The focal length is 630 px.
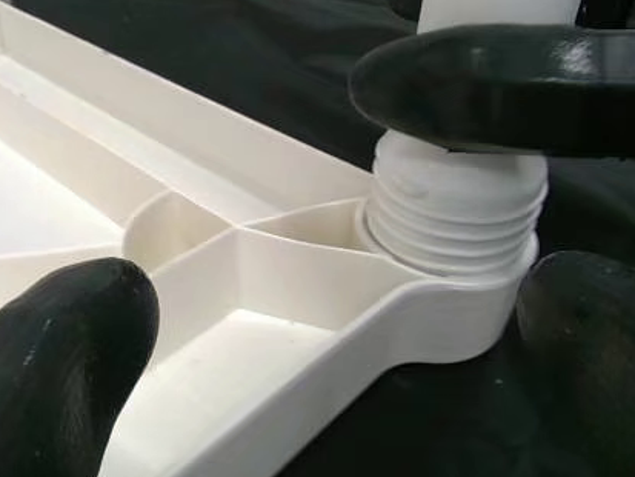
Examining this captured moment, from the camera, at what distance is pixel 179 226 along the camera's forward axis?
20.7cm

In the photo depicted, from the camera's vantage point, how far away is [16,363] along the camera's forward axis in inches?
2.46

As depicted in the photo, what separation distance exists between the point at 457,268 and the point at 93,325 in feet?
0.386

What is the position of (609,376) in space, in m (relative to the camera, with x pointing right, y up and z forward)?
(0.037, -0.017, 0.079)

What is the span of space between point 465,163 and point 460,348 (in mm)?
61

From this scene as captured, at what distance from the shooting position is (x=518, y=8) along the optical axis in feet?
0.445

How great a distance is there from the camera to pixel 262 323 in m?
0.195

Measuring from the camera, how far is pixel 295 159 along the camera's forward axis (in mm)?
228

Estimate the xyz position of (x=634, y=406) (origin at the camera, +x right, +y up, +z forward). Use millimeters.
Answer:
(37, -20, 74)

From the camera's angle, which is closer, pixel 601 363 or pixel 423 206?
pixel 601 363

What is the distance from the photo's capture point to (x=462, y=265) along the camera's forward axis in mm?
171

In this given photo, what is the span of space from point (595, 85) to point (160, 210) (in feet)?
0.447

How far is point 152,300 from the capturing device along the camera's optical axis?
0.317ft

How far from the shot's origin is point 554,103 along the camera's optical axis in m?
0.120

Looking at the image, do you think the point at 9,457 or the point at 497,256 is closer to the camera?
the point at 9,457

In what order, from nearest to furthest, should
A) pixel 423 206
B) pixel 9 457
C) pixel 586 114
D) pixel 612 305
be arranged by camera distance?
pixel 9 457 < pixel 612 305 < pixel 586 114 < pixel 423 206

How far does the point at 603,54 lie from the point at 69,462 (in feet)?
0.353

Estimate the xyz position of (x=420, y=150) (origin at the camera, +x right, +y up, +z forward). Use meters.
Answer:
(0.026, 0.023, 0.160)

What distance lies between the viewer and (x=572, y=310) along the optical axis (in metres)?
0.086

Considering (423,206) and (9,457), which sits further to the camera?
(423,206)

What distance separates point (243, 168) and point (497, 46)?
0.475 ft

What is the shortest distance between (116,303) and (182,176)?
0.191 metres

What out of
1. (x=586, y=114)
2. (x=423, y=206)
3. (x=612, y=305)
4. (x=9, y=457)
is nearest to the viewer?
(x=9, y=457)
